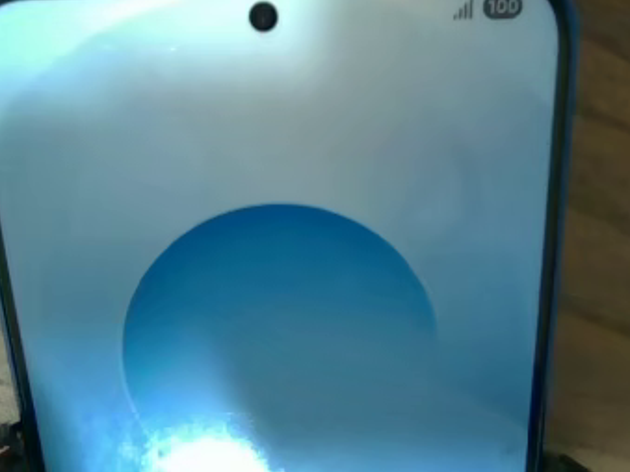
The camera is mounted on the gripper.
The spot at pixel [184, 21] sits 7.2 centimeters from the camera.
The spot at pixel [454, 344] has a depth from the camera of 8.3 centimeters.
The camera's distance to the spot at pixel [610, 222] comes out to 8.9 centimeters.
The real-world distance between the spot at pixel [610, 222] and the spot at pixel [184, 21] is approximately 6.5 centimeters.
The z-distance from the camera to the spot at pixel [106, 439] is 8.3 centimeters.
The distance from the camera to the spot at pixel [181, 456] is 8.4 centimeters.
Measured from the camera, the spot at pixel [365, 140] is 7.6 centimeters away.
